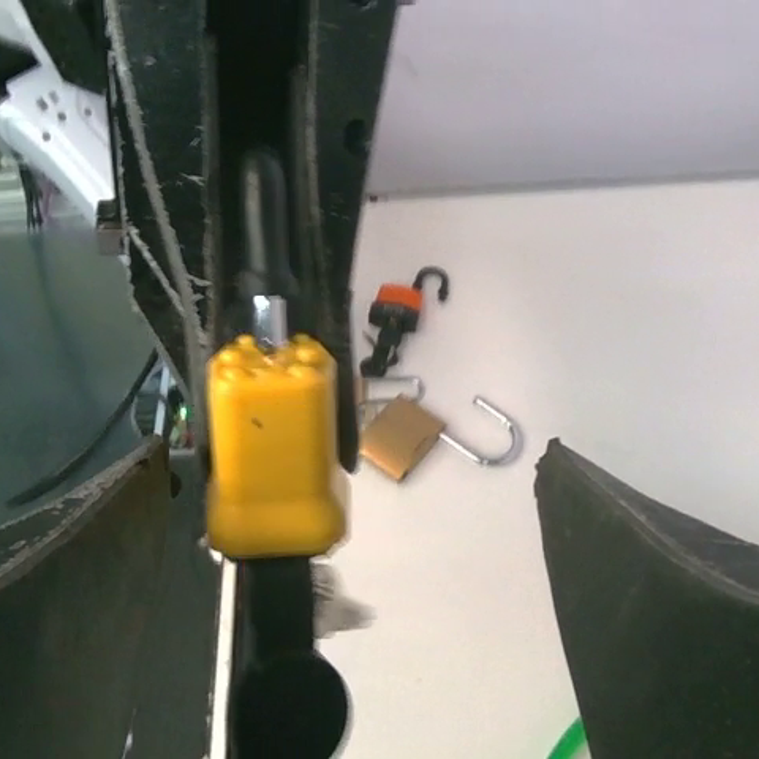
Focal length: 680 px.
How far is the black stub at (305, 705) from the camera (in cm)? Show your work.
Physical size: about 2.0 cm
Edges: (233, 705), (348, 705)
Apparent size = 348 - 233 = 115 px
Distance from the camera = focal length * physical size / apparent size = 680 * 2.0 / 115 = 11.8 cm
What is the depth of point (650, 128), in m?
0.752
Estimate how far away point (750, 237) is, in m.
0.693
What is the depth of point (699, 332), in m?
0.632
